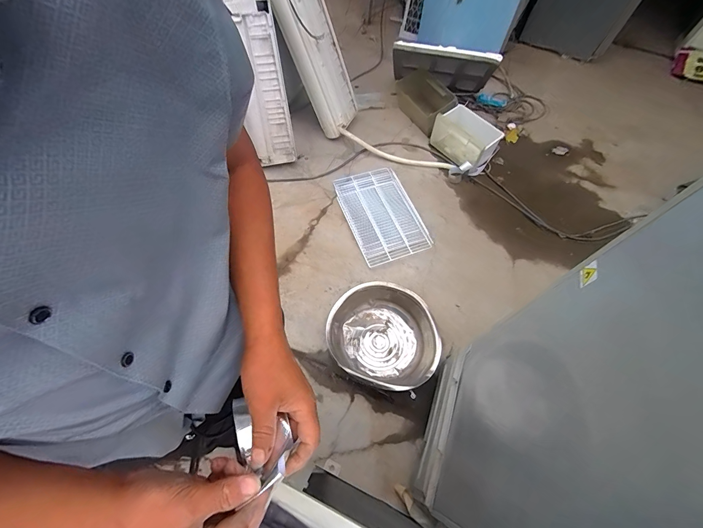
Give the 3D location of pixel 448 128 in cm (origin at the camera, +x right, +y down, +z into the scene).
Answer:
(57.7, -80.8, 185.5)

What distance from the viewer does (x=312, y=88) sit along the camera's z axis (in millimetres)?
1796

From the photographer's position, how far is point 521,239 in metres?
1.759

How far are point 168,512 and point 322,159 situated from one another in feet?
6.375

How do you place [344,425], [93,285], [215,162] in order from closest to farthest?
1. [93,285]
2. [215,162]
3. [344,425]

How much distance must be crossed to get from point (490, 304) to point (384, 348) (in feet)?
1.887

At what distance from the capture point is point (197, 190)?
26.8 cm

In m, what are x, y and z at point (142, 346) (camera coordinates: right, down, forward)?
(-0.172, 0.068, 0.256)

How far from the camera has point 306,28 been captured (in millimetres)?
1622

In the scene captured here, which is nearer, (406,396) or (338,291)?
(406,396)

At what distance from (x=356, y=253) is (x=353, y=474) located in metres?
0.956

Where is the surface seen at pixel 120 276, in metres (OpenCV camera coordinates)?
(-0.160, 0.009, 0.216)

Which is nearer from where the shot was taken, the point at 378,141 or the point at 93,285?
the point at 93,285

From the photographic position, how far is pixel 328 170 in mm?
1971

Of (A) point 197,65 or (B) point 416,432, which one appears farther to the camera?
(B) point 416,432

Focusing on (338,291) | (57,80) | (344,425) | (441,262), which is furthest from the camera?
(441,262)

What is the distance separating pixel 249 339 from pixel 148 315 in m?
0.120

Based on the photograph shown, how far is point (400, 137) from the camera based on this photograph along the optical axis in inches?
82.79

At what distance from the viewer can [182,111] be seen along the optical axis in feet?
0.734

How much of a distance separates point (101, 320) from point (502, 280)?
5.542 ft

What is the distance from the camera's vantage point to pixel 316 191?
184.7 cm

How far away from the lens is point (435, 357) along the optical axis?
124.1 centimetres

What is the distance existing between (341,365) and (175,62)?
43.43 inches
